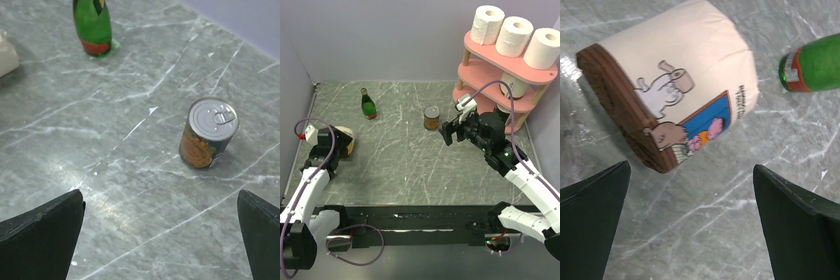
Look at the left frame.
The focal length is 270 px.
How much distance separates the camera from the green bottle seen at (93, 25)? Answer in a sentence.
The camera sees the green bottle seen at (93, 25) at a depth of 49 centimetres.
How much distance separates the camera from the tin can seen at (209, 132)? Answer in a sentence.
The camera sees the tin can seen at (209, 132) at a depth of 38 centimetres.
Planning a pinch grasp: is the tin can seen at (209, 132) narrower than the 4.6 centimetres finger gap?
No
